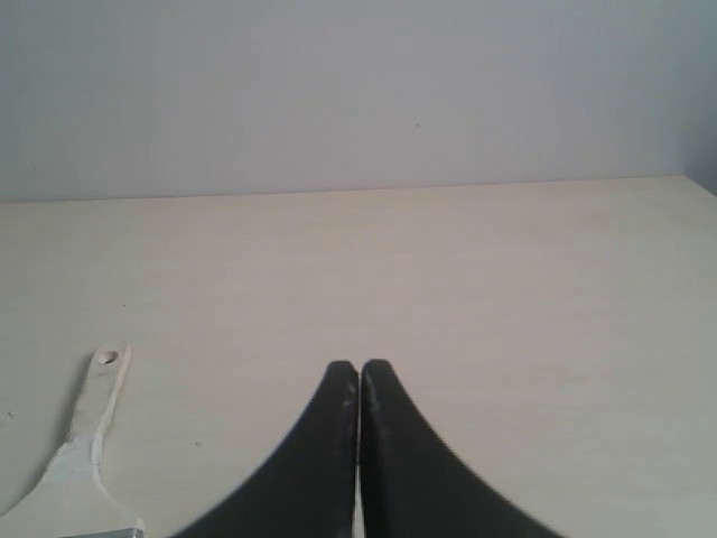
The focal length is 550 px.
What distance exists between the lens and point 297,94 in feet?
2.061

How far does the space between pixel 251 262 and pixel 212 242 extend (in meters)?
0.063

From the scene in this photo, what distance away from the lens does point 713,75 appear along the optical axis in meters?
0.629

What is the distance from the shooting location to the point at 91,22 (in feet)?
1.925

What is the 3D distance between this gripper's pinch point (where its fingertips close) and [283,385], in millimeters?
291

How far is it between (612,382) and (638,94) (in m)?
0.391

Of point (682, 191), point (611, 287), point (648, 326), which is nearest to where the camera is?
point (648, 326)

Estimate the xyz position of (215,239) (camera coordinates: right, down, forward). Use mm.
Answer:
(-150, -9, 588)

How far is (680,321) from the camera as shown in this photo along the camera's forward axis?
1.489ft

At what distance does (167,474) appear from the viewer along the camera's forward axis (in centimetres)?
33.5

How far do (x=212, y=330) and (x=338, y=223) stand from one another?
20.9cm

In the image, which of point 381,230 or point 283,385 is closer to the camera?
point 283,385

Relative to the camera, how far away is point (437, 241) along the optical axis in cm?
57.4

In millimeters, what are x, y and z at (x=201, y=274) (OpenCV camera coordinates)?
(-149, 25, 530)

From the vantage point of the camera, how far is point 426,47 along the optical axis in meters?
0.604

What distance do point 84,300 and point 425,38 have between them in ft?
1.409

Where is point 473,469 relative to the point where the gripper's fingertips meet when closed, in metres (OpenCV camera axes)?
(0.069, 0.100, 0.214)

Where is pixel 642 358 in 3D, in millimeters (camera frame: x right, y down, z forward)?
(213, 83, 416)

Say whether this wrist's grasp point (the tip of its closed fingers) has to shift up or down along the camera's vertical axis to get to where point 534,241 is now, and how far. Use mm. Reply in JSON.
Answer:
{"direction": "up", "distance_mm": 40}

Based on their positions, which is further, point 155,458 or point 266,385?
point 266,385

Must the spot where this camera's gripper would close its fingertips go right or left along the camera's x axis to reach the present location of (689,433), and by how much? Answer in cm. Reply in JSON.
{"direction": "right", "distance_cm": 21.1}

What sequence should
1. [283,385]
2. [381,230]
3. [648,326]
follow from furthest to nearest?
[381,230]
[648,326]
[283,385]

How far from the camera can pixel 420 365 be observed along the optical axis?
412mm

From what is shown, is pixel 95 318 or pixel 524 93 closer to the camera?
pixel 95 318

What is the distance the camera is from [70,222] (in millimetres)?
625

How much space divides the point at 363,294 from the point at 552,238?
0.723 ft

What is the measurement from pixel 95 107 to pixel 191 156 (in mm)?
114
